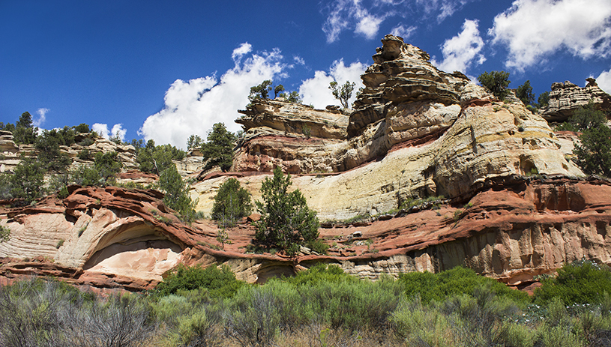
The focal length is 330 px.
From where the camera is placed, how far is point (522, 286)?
15.5 metres

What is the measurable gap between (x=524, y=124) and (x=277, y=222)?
18.5m

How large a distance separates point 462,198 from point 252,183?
2441cm

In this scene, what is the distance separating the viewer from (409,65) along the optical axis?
38.6 metres

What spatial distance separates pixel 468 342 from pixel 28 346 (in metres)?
9.35

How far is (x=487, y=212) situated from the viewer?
1759cm

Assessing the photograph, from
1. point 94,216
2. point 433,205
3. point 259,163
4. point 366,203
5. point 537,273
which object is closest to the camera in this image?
point 537,273

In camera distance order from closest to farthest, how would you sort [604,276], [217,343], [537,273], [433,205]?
1. [217,343]
2. [604,276]
3. [537,273]
4. [433,205]

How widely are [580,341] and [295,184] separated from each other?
3293 centimetres

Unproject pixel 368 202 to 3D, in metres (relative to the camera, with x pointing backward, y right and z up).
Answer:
(-30.08, 5.69, -2.64)

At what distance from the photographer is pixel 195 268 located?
1905cm

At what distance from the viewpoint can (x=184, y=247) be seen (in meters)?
20.6

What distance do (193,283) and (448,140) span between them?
70.1 feet

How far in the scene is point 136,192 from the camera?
21297mm

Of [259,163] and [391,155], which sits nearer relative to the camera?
[391,155]

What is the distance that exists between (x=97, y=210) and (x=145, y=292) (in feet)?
18.1

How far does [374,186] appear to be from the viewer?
31234mm

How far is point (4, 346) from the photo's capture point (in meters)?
7.10

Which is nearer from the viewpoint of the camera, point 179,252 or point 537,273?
point 537,273

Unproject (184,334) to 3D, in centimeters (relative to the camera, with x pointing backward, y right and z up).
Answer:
(-837, -303, -405)

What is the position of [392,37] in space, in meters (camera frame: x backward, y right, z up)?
(-44.97, 11.74, 18.43)

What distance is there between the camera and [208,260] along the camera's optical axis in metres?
20.6

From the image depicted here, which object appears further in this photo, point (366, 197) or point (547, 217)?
point (366, 197)
